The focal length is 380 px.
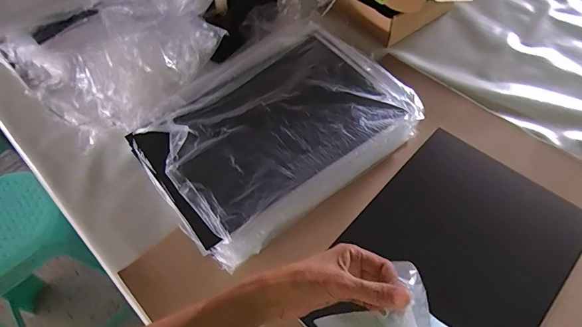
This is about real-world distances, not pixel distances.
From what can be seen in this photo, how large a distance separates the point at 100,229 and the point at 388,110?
19.56 inches

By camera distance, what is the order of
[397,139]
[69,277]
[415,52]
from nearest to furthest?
[397,139] → [415,52] → [69,277]

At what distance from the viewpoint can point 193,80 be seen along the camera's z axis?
68.5 centimetres

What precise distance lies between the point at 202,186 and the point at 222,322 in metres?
0.25

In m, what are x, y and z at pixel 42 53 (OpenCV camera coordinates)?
(-0.447, -0.198, 0.687)

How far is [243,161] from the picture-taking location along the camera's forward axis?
574 mm

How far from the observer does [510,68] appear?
739mm

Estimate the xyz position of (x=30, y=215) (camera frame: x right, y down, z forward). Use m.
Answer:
(-0.643, 0.127, 0.944)

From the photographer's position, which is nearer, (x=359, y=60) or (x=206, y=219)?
(x=206, y=219)

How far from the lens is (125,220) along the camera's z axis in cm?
60.0

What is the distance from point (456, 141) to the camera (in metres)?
0.62

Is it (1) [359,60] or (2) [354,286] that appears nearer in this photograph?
(2) [354,286]

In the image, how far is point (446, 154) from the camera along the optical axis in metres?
0.60

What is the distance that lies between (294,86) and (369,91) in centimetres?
12.8

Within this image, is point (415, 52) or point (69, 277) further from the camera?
point (69, 277)

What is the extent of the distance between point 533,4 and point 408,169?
1.870 feet

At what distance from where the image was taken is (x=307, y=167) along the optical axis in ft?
1.81

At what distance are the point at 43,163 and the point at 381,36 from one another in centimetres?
67.7

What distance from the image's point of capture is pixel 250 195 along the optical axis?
21.17 inches

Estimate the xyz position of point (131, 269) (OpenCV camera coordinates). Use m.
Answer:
(-0.232, 0.154, 0.554)

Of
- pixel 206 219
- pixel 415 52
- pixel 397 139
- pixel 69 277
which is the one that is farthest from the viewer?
pixel 69 277

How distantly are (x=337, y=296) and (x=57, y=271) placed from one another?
1.75 metres

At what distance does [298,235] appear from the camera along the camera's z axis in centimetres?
57.0
